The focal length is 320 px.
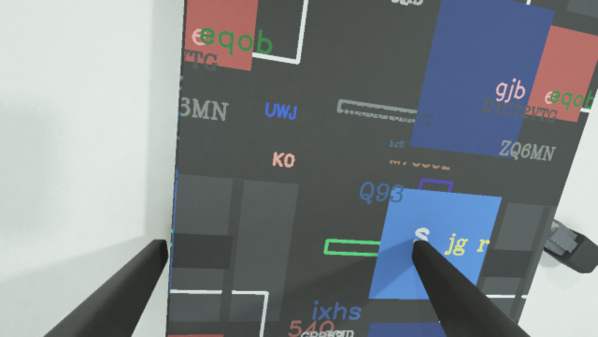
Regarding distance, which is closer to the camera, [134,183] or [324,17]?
[324,17]

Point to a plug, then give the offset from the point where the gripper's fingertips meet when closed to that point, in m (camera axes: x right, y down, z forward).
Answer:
(571, 248), offset (0.125, 0.006, 0.027)

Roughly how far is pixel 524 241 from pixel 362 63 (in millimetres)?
98

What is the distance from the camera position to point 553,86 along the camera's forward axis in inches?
4.40

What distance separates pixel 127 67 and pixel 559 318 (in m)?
0.237

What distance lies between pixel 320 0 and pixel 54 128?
96mm

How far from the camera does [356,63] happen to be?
9.8 cm

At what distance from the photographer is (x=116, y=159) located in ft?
0.367

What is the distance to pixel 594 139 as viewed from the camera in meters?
0.146

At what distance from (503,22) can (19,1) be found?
15.1cm

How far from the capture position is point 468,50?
4.05 inches

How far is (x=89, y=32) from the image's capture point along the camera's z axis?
101mm

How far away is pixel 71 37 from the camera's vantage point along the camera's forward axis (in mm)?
101

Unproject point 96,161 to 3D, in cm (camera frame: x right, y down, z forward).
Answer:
(-7.1, -0.2, 11.1)

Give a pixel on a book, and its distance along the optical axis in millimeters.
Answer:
[368, 157], 106 millimeters

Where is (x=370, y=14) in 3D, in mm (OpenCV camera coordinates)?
(21, -46, 95)

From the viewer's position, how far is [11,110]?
10.3 centimetres
